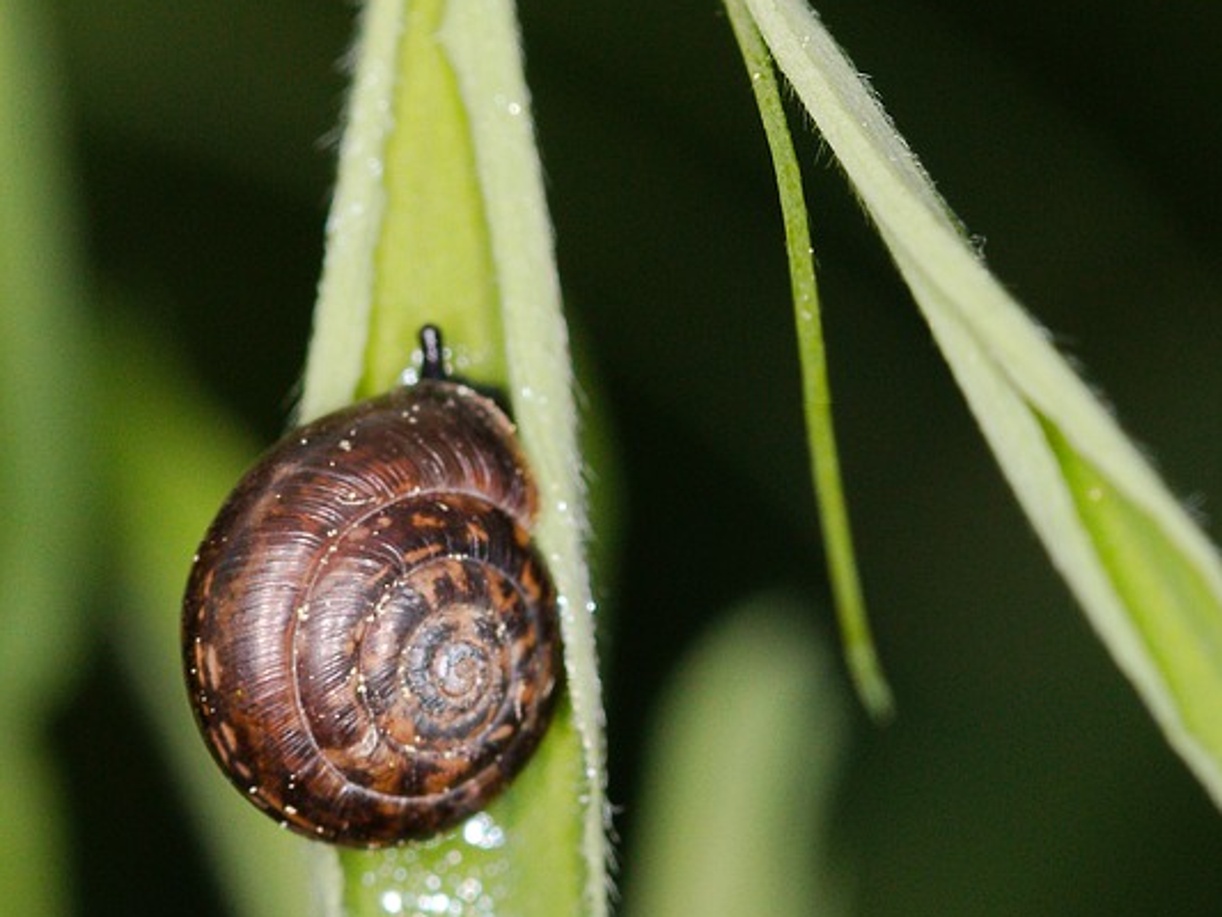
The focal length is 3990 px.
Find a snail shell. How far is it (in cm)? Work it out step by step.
Location: (374, 617)
Opposite edges: (333, 840), (432, 335)
Size in pixels = √((432 - 333)² + (840 - 335)²) = 515 px
Real size ≈ 2.2 cm
Depth = focal length · real size / size in pixels = 3990 · 2.2 / 515 = 17.0 cm
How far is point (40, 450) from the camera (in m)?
0.198
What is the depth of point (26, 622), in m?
0.199
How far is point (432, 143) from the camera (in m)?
0.136
